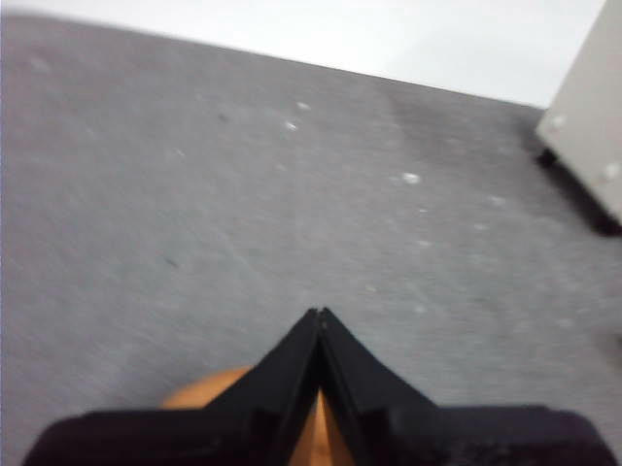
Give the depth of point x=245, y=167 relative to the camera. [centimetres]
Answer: It's about 40 centimetres away.
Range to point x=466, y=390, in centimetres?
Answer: Estimated at 26 centimetres.
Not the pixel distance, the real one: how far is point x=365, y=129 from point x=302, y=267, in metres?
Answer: Somewhere around 0.28 metres.
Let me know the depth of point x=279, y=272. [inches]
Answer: The camera is 12 inches from point x=279, y=272.
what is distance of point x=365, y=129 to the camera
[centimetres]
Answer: Approximately 54 centimetres.
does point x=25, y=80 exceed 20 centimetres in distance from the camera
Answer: Yes.
